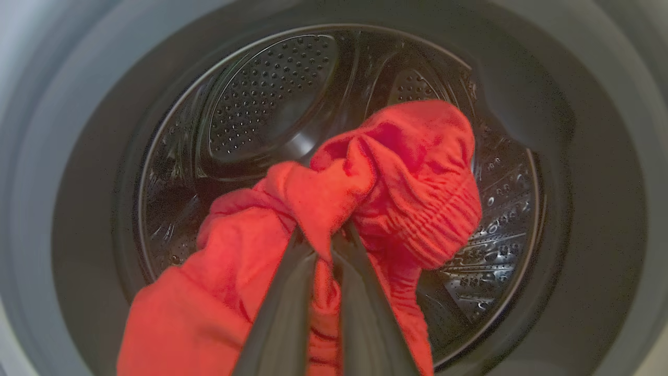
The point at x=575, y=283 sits 137 mm from the camera.
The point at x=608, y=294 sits 121 mm from the camera.
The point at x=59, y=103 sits 88 mm from the camera.
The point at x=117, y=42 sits 85 mm from the camera.
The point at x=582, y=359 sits 130 mm from the camera.
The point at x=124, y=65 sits 93 mm from the camera.
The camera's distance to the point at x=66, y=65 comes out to 84 mm.
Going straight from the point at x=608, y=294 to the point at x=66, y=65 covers 253 mm.
